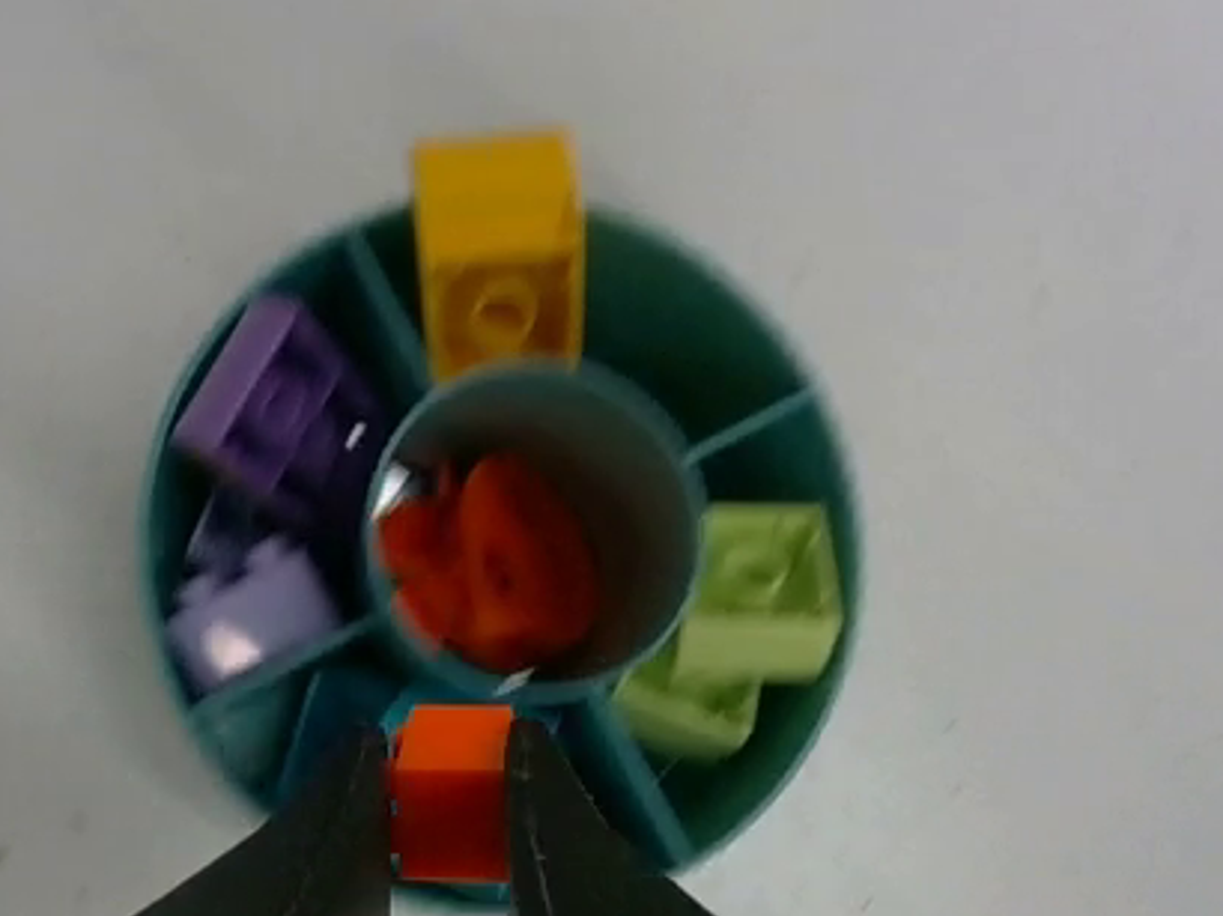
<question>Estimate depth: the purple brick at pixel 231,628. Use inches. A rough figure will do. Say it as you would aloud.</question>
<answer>Nine inches.</answer>
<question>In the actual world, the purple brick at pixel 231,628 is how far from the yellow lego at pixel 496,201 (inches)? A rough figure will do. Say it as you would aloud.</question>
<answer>Four inches.</answer>
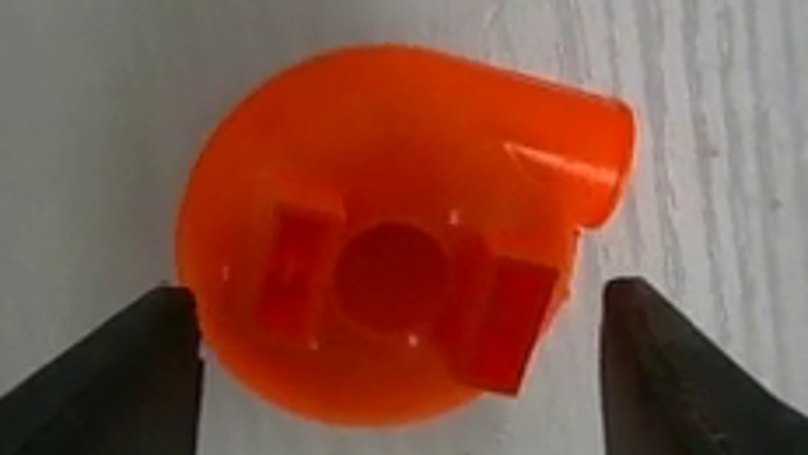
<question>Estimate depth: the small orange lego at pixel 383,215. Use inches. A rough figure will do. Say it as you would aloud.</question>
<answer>Six inches.</answer>
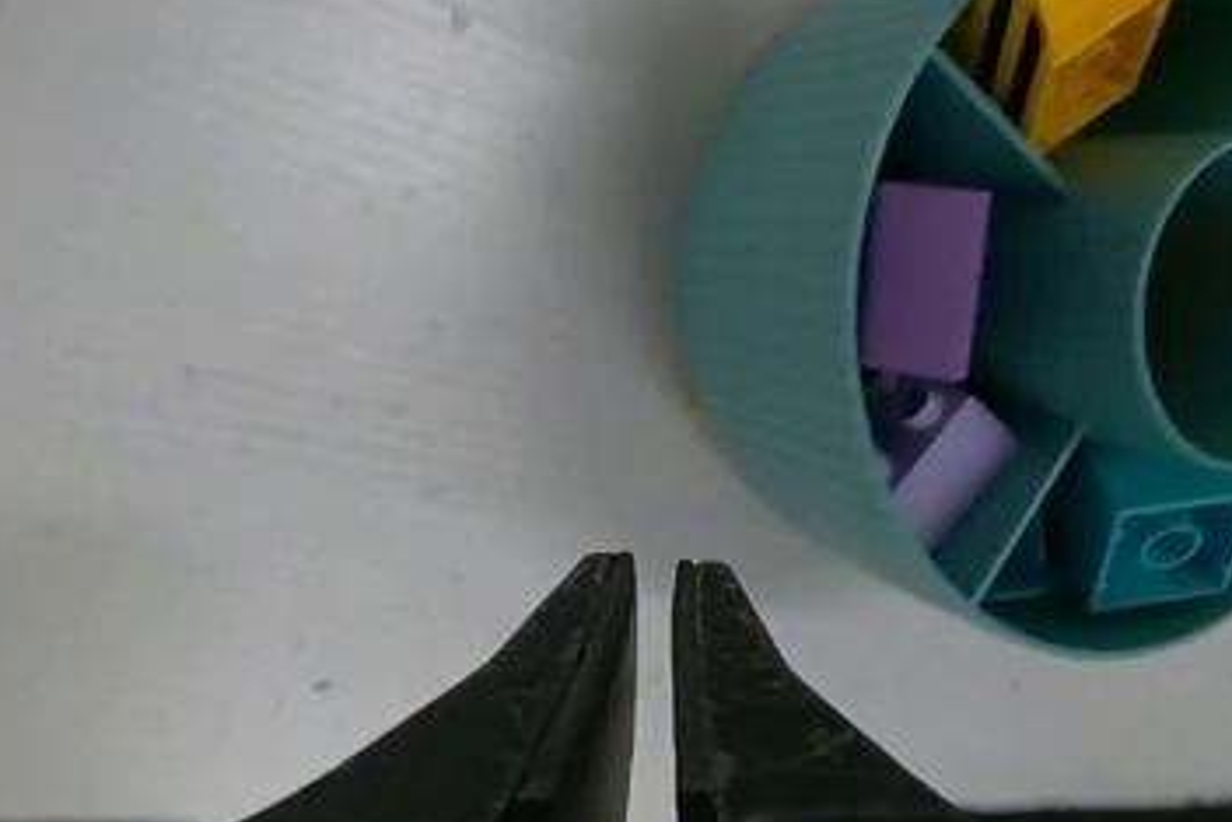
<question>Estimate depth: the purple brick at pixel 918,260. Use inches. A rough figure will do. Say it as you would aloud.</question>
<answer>Nine inches.</answer>
